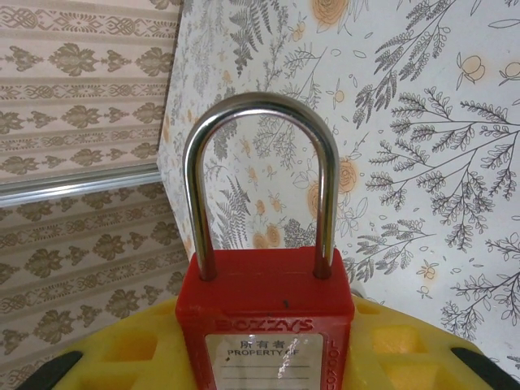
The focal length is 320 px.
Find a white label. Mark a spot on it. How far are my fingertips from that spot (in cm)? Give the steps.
Where the fingertips would meet: at (266, 315), depth ≈ 9.3 cm
White label: at (265, 353), depth ≈ 7.3 cm
Forward = object depth - fingertip depth = 7.3 - 9.3 = -2.0 cm
Right of the fingertips ≈ -0.1 cm
Down from the fingertips ≈ 0.1 cm
Total distance = √(forward² + right² + down²) = √((-2.0)² + (-0.1)² + 0.1²) = 2.0 cm
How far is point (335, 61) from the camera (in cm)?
25.2
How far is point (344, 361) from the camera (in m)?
0.073
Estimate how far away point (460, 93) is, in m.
0.178
